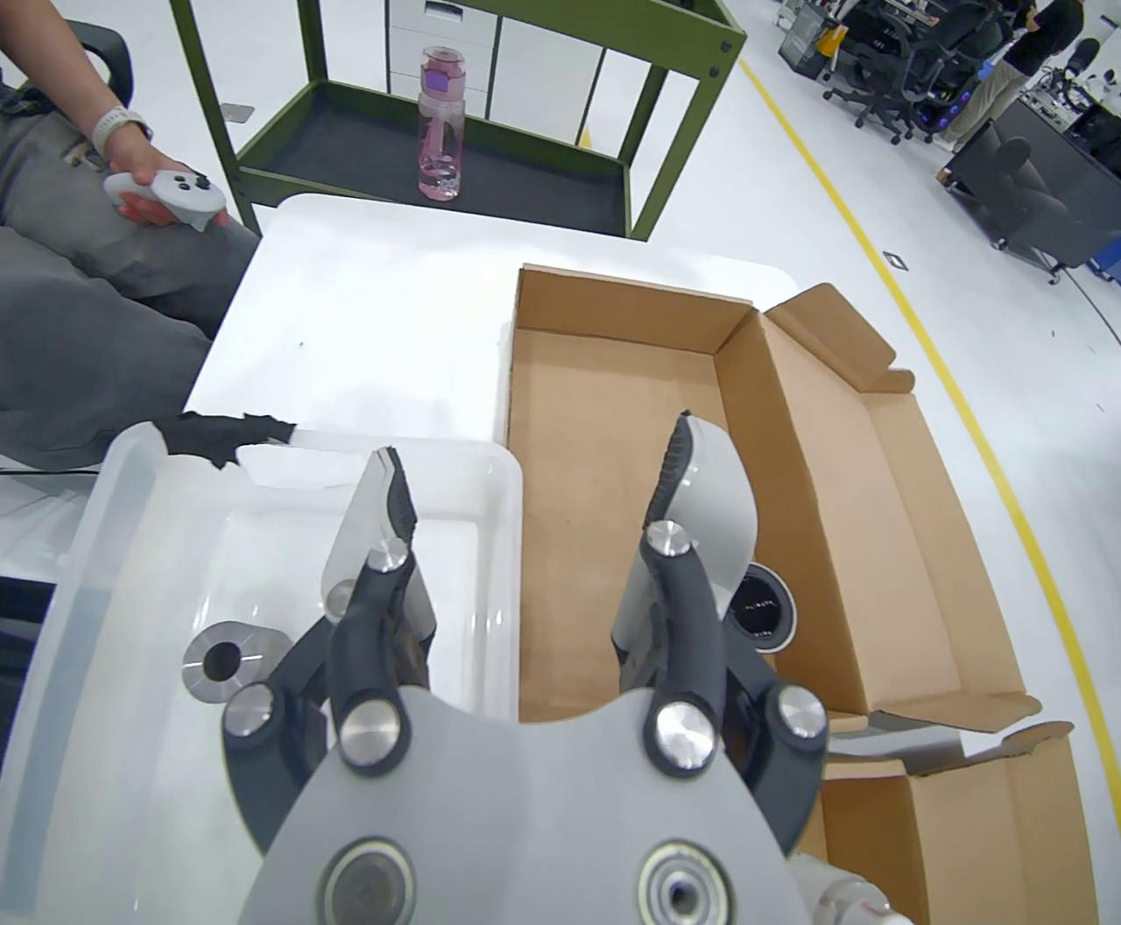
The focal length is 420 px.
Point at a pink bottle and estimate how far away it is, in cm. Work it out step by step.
Pixel: (441, 104)
Edge pixels: (418, 123), (464, 124)
Apparent size = sqrt((464 - 418)^2 + (124 - 123)^2) = 46 px
Real size: about 7.4 cm
Distance = focal length * real size / apparent size = 420 * 7.4 / 46 = 67.6 cm
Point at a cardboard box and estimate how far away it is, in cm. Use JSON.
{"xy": [963, 814], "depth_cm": 22.5}
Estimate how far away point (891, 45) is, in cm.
259.4
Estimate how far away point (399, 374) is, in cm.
35.1
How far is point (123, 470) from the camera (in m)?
0.189
